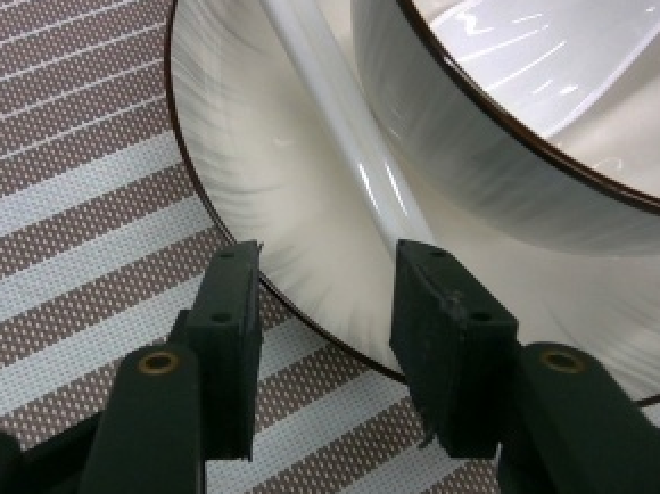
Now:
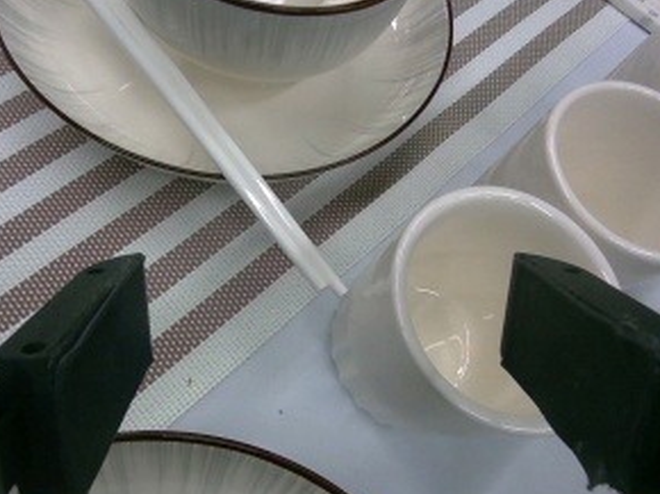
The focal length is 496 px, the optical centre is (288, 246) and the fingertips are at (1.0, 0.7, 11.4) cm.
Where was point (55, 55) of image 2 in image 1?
[234, 129]
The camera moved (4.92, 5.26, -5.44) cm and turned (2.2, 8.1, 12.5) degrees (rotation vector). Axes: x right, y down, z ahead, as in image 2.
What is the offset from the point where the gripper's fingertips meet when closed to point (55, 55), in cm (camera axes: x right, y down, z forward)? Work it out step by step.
Same point in image 1: (234, 129)
Lens distortion: small
Without the rotation = (234, 129) rotated by (-2.2, -8.1, -12.5) degrees = (140, 168)
Parallax in y = 168 - 55 = 113 px
Pixels from centre = 168 - 246 = -78 px
Depth = (focal length * move down - pixels from centre * move ahead) / parallax = (496 * 5.26 - (-78) * (-5.44)) / 113 = (2608.96 - 424.32) / 113 = 2184.64 / 113 = 19.3 cm
Right of the camera = (x - centre x) * depth / focal length = (55 - 288) * 19.3 / 496 = -9.1 cm
Down from the camera = (y - centre y) * depth / focal length = (55 - 246) * 19.3 / 496 = -7.4 cm
From the fingertips = (right, down, depth) - fingertips = (-9.1, -7.4, 19.3) - (1.0, 0.7, 11.4) = (-10.1, -8.1, 7.9) cm
If I closed now, would that point be between the fingertips? no
